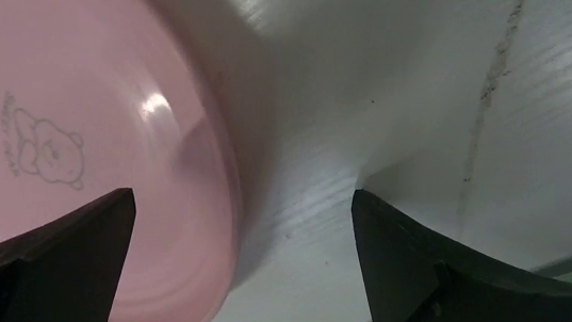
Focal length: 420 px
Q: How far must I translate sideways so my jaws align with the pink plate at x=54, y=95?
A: left: 7.7 cm
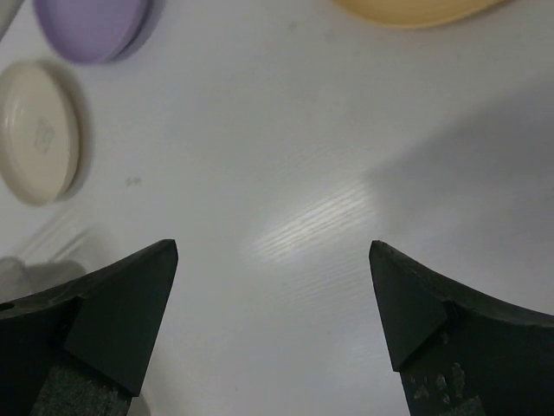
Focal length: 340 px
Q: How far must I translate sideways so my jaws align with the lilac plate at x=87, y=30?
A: left: 23.8 cm
